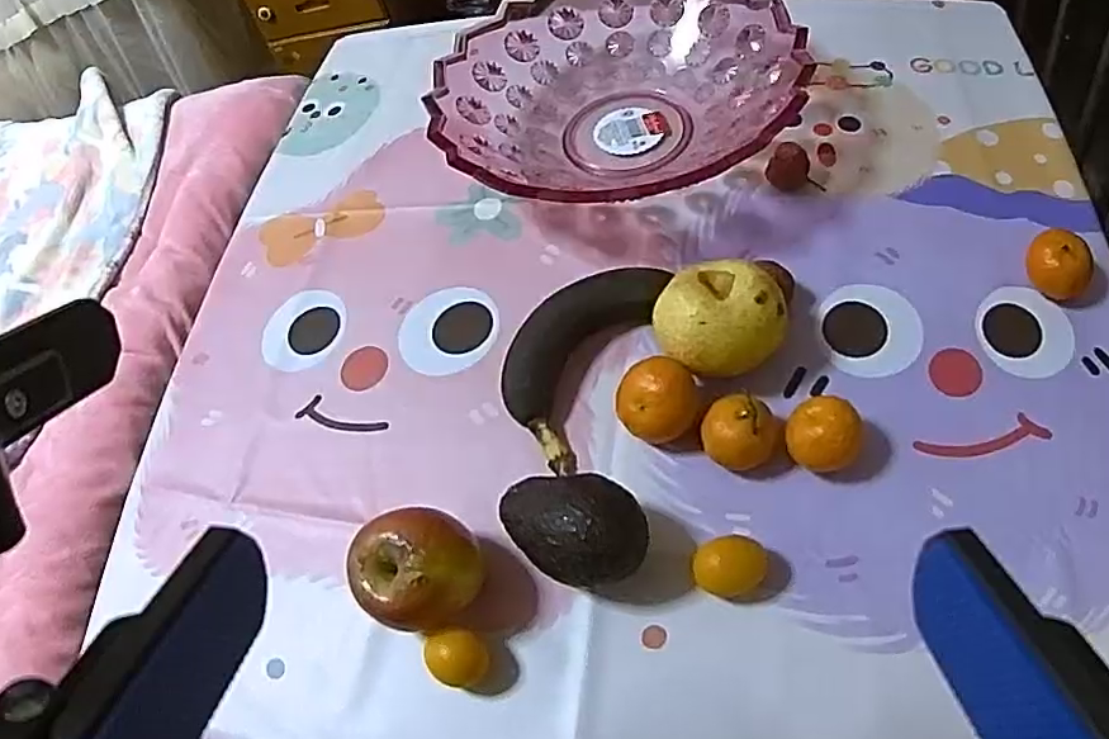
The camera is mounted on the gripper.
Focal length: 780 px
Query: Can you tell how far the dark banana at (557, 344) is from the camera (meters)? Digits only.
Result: 0.456
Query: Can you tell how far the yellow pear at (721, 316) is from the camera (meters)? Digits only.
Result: 0.403
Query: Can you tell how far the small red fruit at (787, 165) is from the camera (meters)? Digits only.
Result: 0.509
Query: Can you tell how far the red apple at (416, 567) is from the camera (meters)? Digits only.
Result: 0.350
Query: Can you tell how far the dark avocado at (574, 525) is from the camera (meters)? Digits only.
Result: 0.360
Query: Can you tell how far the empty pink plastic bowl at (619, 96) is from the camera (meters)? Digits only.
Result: 0.611
